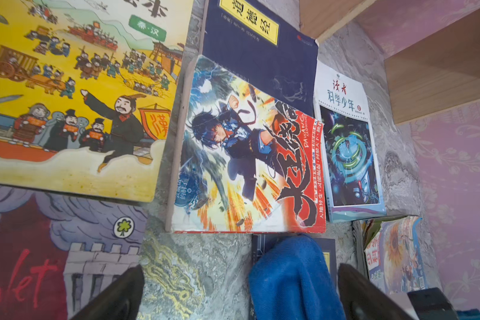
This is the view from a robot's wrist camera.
Question: How far does the arm still need to advance before the fingertips are even with the cloth at [299, 313]?
Answer: 1.8 inches

Question: Along the line the hand is pointing, how far ahead of the fingertips does the book at [247, 174] lie?
Answer: 4.6 inches

Question: Sideways move to line up with the cover at [249, 40], please.
Answer: Right 0.5 inches

Question: On which side, left or right, of the fingers is the cloth at [299, 313]?
Answer: Right

Question: How far must you still advance to be level with the cover at [249, 40]?
Answer: 9.1 inches

